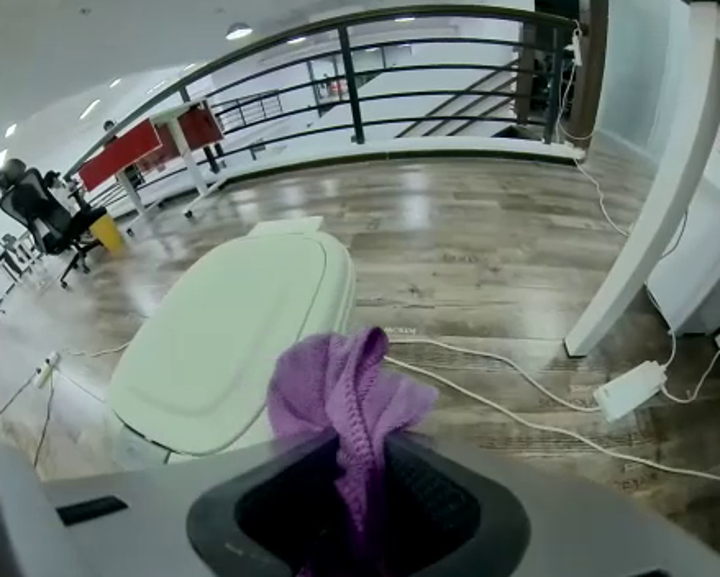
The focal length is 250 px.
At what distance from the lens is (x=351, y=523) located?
0.278 feet

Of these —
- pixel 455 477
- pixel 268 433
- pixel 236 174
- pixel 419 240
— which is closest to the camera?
pixel 455 477

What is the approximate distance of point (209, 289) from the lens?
23.1 centimetres

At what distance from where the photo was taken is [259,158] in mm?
2146

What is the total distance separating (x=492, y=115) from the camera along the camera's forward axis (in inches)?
101.47

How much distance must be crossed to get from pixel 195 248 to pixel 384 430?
150.8 centimetres

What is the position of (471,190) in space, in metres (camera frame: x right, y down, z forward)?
(0.576, -0.515, 1.196)

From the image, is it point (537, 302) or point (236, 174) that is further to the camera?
point (236, 174)

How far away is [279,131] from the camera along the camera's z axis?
2.087 m

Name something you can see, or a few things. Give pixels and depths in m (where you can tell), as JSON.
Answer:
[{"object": "bin", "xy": [233, 333], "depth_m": 0.179}, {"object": "desk leg", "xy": [651, 235]}, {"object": "cloth", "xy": [343, 422], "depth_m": 0.100}]

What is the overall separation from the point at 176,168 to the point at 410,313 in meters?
3.060

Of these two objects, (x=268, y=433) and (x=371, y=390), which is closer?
(x=371, y=390)

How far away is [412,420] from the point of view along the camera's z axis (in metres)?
0.099

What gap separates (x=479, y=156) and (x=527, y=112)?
174.8 centimetres

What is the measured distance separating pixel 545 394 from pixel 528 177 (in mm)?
1362

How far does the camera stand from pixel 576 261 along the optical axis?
733mm

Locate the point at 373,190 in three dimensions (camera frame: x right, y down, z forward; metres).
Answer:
(0.072, -0.542, 1.336)

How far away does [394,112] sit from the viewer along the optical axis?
8.501ft
